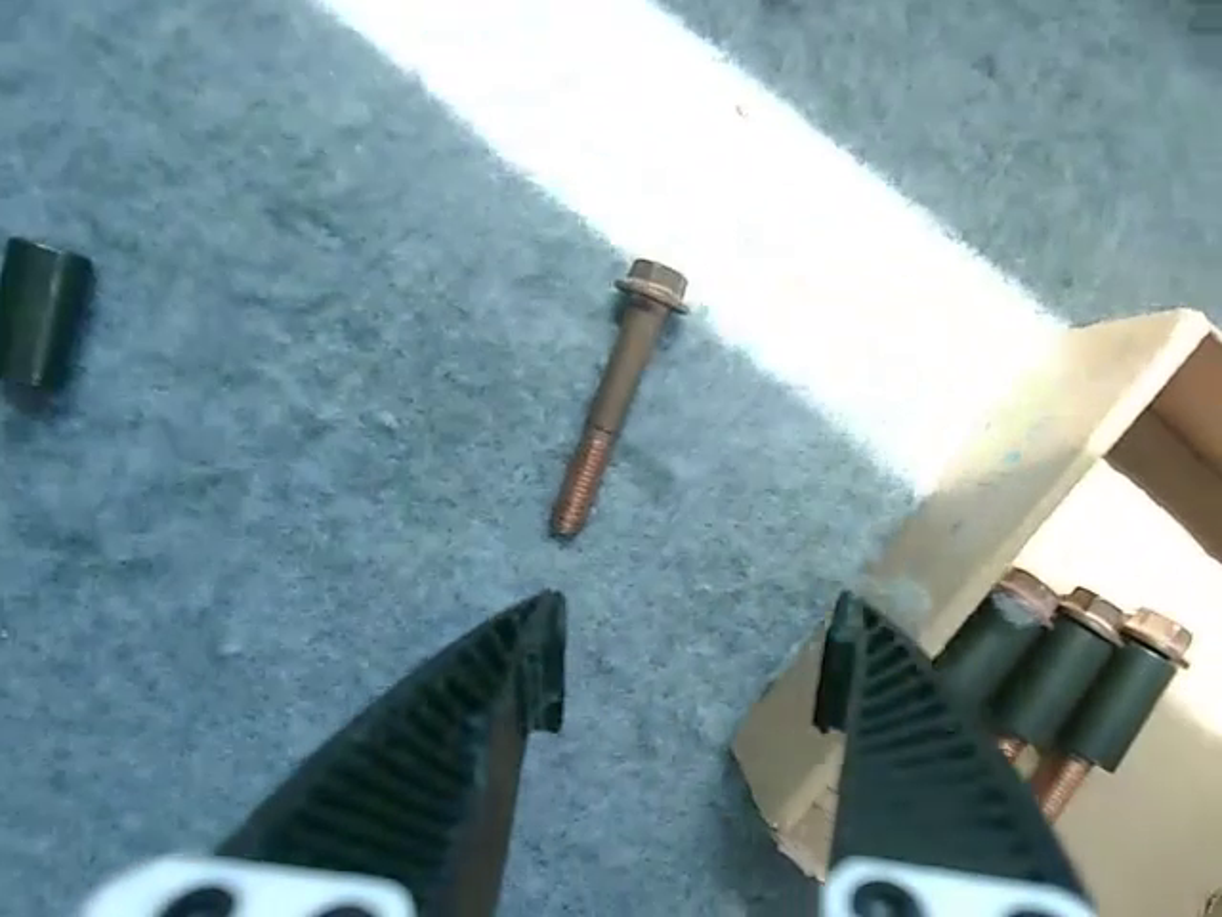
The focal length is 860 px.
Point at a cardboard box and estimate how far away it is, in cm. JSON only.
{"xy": [957, 556], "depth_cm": 20.3}
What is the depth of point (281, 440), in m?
0.224
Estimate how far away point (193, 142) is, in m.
0.219
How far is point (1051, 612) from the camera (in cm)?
22.5
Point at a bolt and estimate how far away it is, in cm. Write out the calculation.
Location: (615, 398)
Endpoints: (587, 520), (661, 263)
Apparent span = √((661 − 587)² + (520 − 263)²) = 267 px
True span ≈ 6.9 cm
Depth = focal length × true span ÷ apparent span = 860 × 6.9 ÷ 267 = 22.2 cm
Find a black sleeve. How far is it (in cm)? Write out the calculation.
Location: (41, 316)
Endpoints: (18, 386), (56, 249)
Apparent span = √((56 − 18)² + (386 − 249)²) = 142 px
True span ≈ 3.4 cm
Depth = focal length × true span ÷ apparent span = 860 × 3.4 ÷ 142 = 20.6 cm
